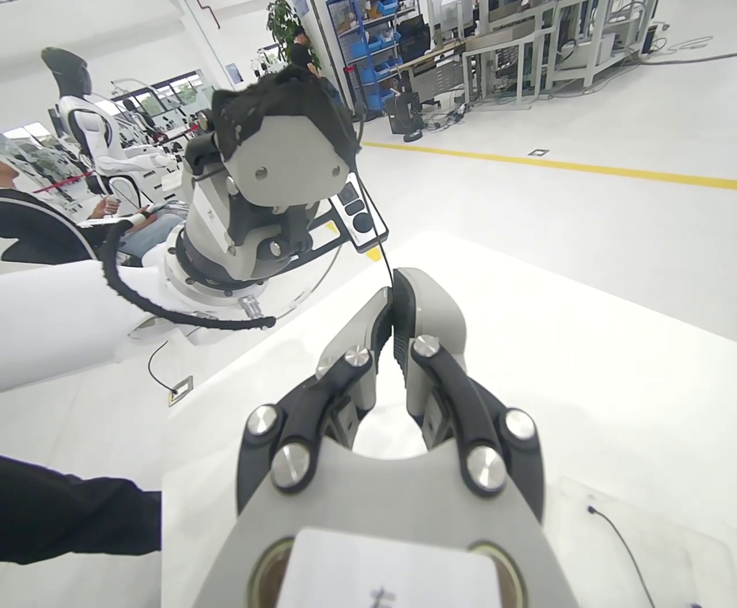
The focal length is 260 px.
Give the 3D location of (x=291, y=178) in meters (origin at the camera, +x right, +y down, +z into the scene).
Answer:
(-0.046, -0.049, 0.117)

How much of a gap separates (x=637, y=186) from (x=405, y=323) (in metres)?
2.091

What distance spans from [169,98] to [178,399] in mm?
5587

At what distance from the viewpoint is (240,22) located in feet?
14.693

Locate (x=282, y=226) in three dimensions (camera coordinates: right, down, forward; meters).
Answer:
(-0.061, -0.032, 0.144)

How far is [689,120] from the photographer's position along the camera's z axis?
1.821 meters

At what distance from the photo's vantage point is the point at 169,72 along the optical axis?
433.8 cm

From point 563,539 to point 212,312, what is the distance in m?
0.344

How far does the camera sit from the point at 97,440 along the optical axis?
4.142 ft

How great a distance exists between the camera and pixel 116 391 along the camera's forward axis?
4.832 feet

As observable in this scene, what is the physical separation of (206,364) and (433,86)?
4.017m

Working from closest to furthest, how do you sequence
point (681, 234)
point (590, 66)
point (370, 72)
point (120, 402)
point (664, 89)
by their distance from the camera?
point (681, 234)
point (120, 402)
point (664, 89)
point (590, 66)
point (370, 72)

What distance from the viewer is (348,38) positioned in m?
3.884

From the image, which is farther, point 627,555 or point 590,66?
point 590,66

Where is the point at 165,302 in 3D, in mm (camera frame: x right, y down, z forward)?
(-176, 14, 201)

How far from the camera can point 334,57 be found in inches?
157.93

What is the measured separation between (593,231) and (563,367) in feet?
4.675

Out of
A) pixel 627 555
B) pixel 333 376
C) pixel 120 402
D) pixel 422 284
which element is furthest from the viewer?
pixel 120 402

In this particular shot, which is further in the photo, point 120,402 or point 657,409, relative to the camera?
point 120,402

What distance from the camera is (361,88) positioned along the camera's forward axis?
4.149 metres

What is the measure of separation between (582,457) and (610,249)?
1.387m

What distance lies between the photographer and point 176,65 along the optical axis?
4.357 meters
